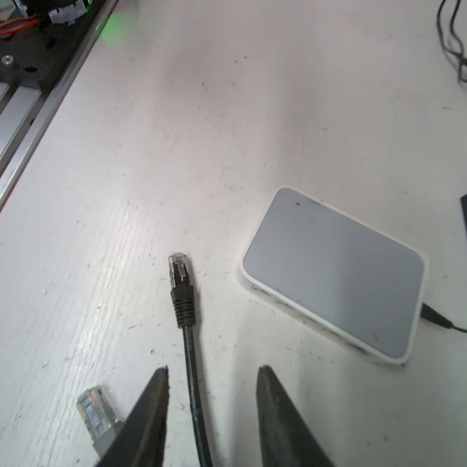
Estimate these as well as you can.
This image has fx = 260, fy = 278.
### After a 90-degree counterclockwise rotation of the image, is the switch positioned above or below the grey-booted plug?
above

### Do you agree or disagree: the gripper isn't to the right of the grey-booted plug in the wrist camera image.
disagree

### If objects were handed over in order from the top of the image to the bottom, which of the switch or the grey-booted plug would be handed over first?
the switch

